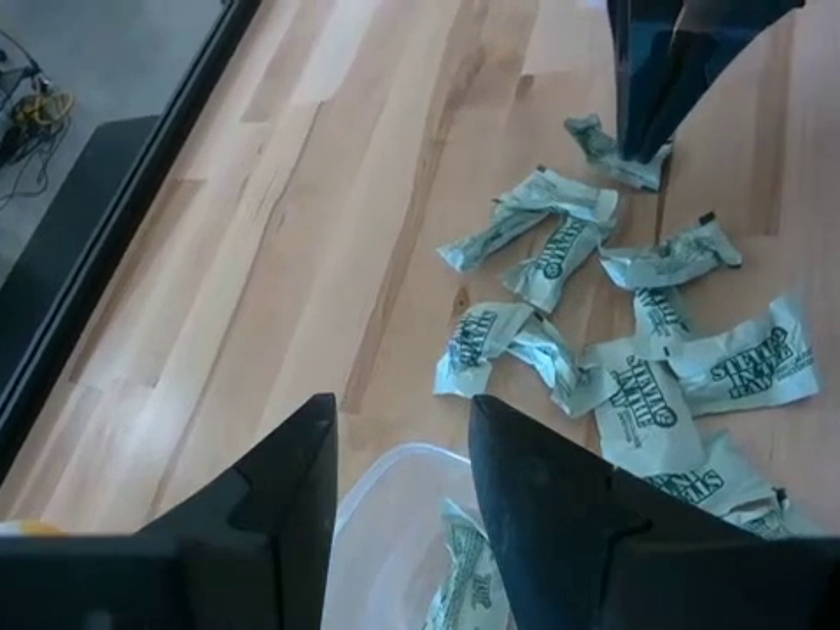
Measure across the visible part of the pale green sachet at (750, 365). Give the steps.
Physical size ≈ 3.0 cm
Edge pixels: (733, 329), (769, 405)
Size in pixels = √((769 − 733)² + (405 − 329)²) = 84 px
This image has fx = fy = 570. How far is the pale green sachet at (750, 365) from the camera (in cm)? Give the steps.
Distance = focal length × physical size / size in pixels = 570 × 3.0 / 84 = 20.4 cm
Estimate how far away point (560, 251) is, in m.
0.260
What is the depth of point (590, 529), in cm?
6.2
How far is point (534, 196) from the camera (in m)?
0.286
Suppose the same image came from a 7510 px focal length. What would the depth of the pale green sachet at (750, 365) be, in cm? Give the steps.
Distance = focal length × physical size / size in pixels = 7510 × 3.0 / 84 = 268.2 cm
